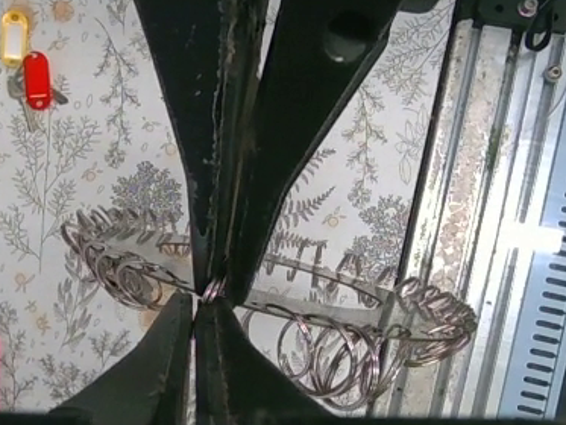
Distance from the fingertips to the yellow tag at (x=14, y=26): 43.3 cm.
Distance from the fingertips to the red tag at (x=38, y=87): 39.7 cm.
